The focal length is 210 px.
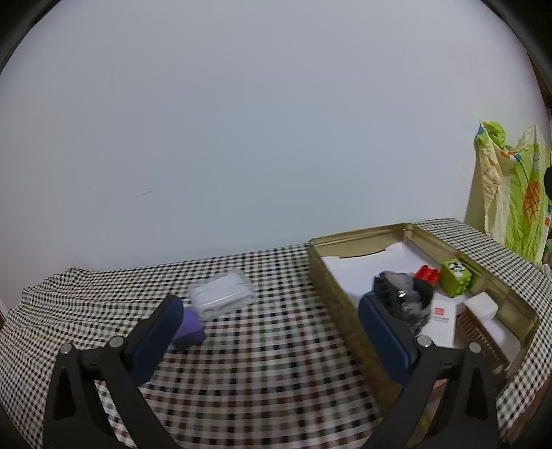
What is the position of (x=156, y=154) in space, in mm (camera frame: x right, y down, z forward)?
(-185, -126, 291)

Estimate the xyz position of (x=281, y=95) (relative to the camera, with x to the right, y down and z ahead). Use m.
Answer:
(0.015, -0.212, 0.279)

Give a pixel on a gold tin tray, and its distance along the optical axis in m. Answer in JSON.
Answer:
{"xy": [407, 229], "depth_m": 0.305}

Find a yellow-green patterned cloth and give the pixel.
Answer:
[511, 193]

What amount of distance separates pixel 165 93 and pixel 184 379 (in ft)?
1.241

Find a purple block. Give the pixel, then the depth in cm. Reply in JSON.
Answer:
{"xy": [188, 330], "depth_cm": 18.4}

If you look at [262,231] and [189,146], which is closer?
[189,146]

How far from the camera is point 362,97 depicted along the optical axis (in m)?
0.291

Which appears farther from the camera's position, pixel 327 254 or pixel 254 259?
pixel 254 259

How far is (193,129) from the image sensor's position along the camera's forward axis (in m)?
0.284

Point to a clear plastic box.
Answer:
(221,294)

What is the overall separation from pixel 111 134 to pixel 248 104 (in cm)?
24.3

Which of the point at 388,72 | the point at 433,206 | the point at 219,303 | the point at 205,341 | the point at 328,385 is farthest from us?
the point at 433,206

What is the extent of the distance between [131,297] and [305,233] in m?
0.310

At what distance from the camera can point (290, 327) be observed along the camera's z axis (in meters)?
0.205

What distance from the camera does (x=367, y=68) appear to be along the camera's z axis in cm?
27.1

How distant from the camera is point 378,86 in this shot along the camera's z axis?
0.286 meters

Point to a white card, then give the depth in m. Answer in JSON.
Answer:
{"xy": [440, 323], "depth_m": 0.160}

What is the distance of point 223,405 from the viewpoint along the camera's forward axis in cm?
12.5

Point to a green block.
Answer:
[455,277]

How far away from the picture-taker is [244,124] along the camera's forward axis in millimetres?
292

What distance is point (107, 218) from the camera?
1.031 ft

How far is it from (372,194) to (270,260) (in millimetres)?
228
